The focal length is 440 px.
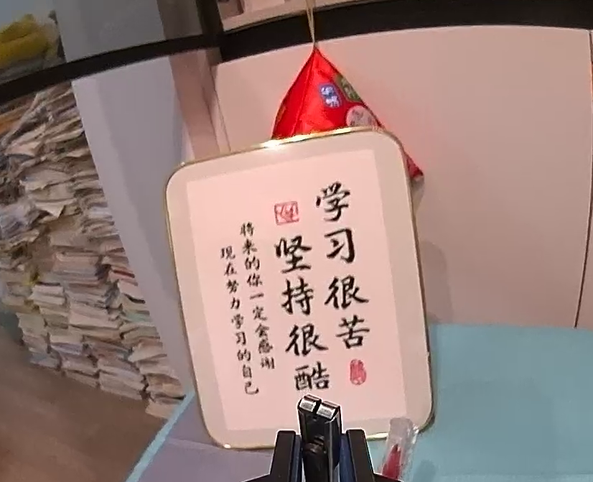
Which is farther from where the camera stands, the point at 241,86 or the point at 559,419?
the point at 241,86

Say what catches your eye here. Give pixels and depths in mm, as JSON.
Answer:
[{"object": "black utility knife", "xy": [319, 470], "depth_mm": 104}]

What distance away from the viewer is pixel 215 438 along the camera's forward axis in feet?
1.139

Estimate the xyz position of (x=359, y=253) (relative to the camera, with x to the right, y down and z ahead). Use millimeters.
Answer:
(47, 9, 330)

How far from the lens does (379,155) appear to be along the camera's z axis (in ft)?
1.082

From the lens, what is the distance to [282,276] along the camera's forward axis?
339mm

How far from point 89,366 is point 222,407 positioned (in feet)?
3.792

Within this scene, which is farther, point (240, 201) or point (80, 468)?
point (80, 468)

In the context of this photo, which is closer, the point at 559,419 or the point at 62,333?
the point at 559,419

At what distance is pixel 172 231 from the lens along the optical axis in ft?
1.163

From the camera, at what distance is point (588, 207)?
0.493 meters

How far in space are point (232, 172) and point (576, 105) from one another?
420mm

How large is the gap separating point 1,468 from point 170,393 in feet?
2.180

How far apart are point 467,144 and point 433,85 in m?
0.086

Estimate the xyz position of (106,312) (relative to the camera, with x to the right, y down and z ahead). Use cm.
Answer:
(-50.9, 17.2, 109.6)

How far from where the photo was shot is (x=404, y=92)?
1.766ft

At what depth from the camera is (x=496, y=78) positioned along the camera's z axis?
19.00 inches

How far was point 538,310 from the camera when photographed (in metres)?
0.581
